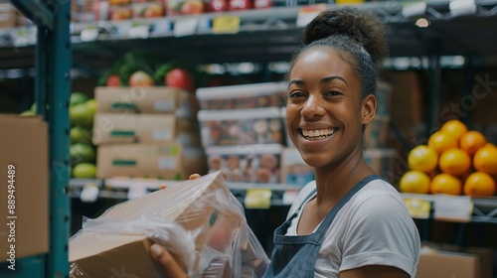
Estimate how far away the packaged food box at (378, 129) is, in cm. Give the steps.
Edge pixels: (378, 114), (371, 148)
True span ≈ 14.7 cm
Span in the image = √((378 - 371)² + (148 - 114)²) = 35 px
Focal length ≈ 570 px
Distance from the camera = focal length · true span / span in the image = 570 · 14.7 / 35 = 239.4 cm
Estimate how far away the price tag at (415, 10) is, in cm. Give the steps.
Edge pixels: (401, 10), (426, 7)
True span ≈ 9.4 cm
Span in the image = √((426 - 401)² + (10 - 7)²) = 25 px
Distance from the camera = focal length · true span / span in the image = 570 · 9.4 / 25 = 214.3 cm
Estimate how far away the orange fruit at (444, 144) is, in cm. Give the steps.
Edge pixels: (438, 130), (456, 147)
True span ≈ 10.0 cm
Span in the image = √((456 - 438)² + (147 - 130)²) = 25 px
Distance from the camera = focal length · true span / span in the image = 570 · 10.0 / 25 = 228.0 cm
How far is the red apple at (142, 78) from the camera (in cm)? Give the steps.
Edge pixels: (129, 80), (153, 80)
True span ≈ 11.7 cm
Span in the image = 153 - 129 = 24 px
Distance from the camera = focal length · true span / span in the image = 570 · 11.7 / 24 = 277.9 cm
